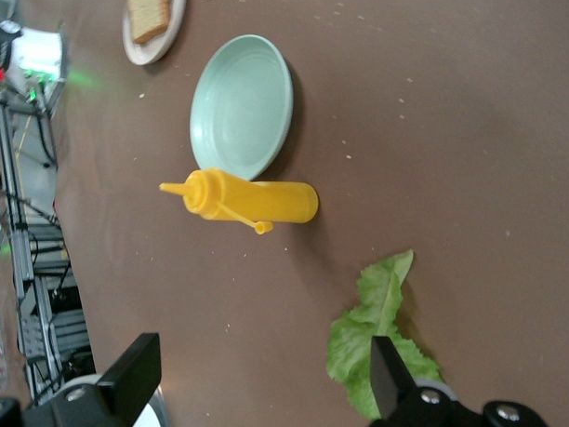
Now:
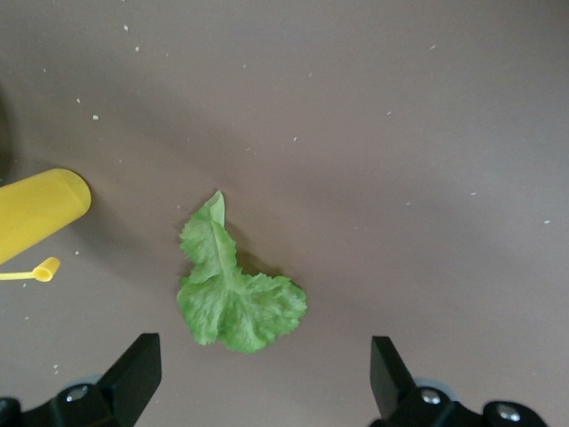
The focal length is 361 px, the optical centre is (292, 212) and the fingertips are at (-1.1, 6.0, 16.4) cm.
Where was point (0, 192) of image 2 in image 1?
[269, 184]
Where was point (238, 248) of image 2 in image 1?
[402, 306]
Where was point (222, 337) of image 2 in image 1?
[349, 385]
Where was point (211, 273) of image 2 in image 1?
[369, 319]
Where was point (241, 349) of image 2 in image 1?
[358, 406]
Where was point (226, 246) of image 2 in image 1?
[393, 300]
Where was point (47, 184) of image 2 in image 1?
[295, 190]
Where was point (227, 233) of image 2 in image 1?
[399, 288]
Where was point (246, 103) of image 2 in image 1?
[473, 183]
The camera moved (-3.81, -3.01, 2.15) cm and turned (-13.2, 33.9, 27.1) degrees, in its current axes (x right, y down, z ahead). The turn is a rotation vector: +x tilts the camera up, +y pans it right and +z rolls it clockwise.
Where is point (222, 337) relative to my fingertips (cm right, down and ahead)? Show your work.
Match in image 1: (349, 385)
Lens distortion: small
Corrected for the turn = (349, 385) rotated by (13.2, -33.9, -27.1) degrees = (190, 303)
Shift in y = 303 − 337 = -34 px
Pixels from centre = 303 − 212 = 91 px
Depth = (focal length × move down − pixels from centre × move ahead) ÷ shift = (361 × (-3.01) − 91 × 2.15) ÷ (-34) = (-1086.61 − 195.65) ÷ (-34) = -1282.26 ÷ (-34) = 37.7 cm
Right of the camera = (x − centre x) × depth ÷ focal length = (222 − 292) × 37.7 ÷ 361 = -7.3 cm
Down from the camera = (y − centre y) × depth ÷ focal length = (337 − 212) × 37.7 ÷ 361 = 13.1 cm
Offset = (right, down, depth) − fingertips = (-7.3, 13.1, 37.7) − (-1.1, 6.0, 16.4) = (-6.2, 7.1, 21.3) cm
Would the fingertips close on that exact spot? no
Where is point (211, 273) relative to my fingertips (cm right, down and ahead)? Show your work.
Match in image 1: (369, 319)
Lens distortion: small
Corrected for the turn = (369, 319) rotated by (13.2, -33.9, -27.1) degrees = (177, 240)
Shift in x = 177 − 211 = -34 px
Pixels from centre = 177 − 292 = -115 px
Depth = (focal length × move right − pixels from centre × move ahead) ÷ shift = (361 × (-3.81) − (-115) × 2.15) ÷ (-34) = (-1375.41 − (-247.25)) ÷ (-34) = -1128.16 ÷ (-34) = 33.2 cm
Right of the camera = (x − centre x) × depth ÷ focal length = (211 − 292) × 33.2 ÷ 361 = -7.4 cm
Down from the camera = (y − centre y) × depth ÷ focal length = (273 − 212) × 33.2 ÷ 361 = 5.6 cm
Offset = (right, down, depth) − fingertips = (-7.4, 5.6, 33.2) − (-1.1, 6.0, 16.4) = (-6.3, -0.4, 16.8) cm
Would the fingertips close on that exact spot? no
